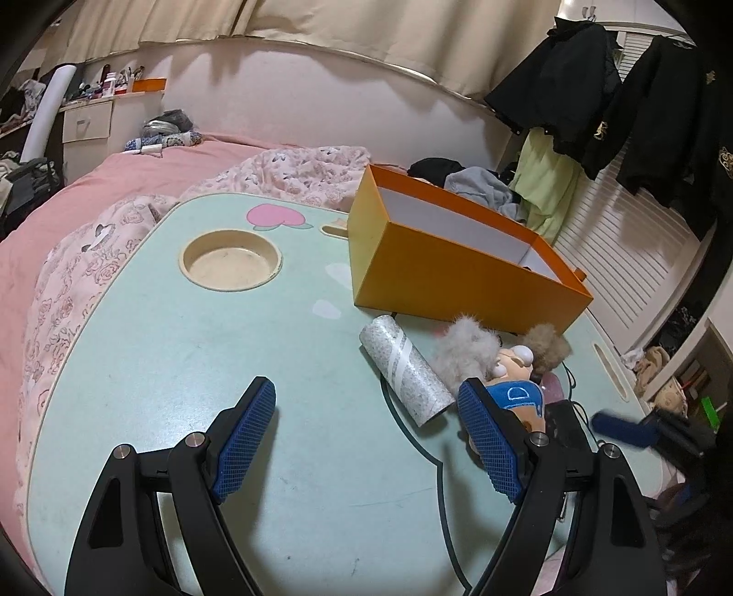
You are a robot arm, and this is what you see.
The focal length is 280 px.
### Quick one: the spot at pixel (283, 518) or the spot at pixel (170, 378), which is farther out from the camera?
The spot at pixel (170, 378)

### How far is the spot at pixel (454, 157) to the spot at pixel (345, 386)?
Approx. 150.3 cm

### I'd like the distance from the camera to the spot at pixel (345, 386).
Approx. 14.7 cm

